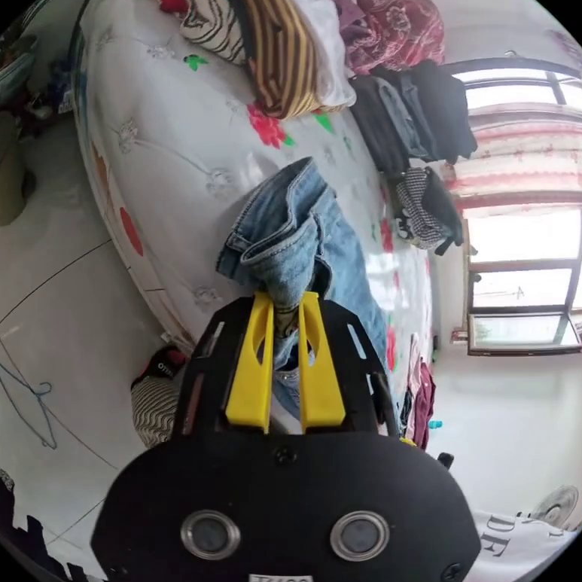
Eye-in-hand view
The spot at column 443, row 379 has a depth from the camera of 76.7 inches.
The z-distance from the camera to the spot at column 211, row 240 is 7.4 inches.
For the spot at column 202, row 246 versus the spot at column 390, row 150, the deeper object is the spot at column 390, row 150.
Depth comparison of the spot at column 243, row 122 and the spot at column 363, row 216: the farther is the spot at column 363, row 216.
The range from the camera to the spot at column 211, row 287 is 7.9 inches.
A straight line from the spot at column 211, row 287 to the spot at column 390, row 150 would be 29.2 inches long.
